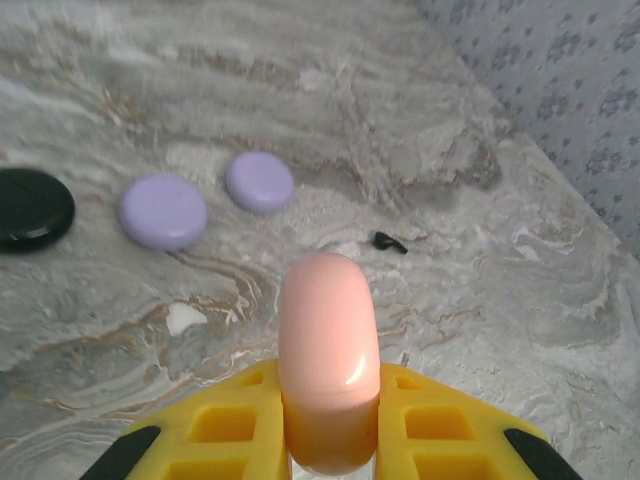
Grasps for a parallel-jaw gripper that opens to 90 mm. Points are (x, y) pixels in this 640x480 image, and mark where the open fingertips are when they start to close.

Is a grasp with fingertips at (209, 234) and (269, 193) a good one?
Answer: No

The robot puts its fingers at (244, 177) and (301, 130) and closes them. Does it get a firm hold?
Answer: No

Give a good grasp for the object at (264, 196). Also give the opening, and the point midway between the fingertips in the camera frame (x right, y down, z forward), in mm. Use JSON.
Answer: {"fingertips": [[213, 163], [299, 211]], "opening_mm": 71, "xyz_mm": [-44, -38, 288]}

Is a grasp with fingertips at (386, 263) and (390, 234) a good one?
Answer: Yes

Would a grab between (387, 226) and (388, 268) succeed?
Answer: Yes

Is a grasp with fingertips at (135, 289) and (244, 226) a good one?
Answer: No

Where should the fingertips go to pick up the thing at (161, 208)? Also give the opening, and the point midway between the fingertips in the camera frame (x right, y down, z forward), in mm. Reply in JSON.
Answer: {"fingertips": [[101, 202], [220, 234]], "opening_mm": 71, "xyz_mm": [-95, -13, 240]}

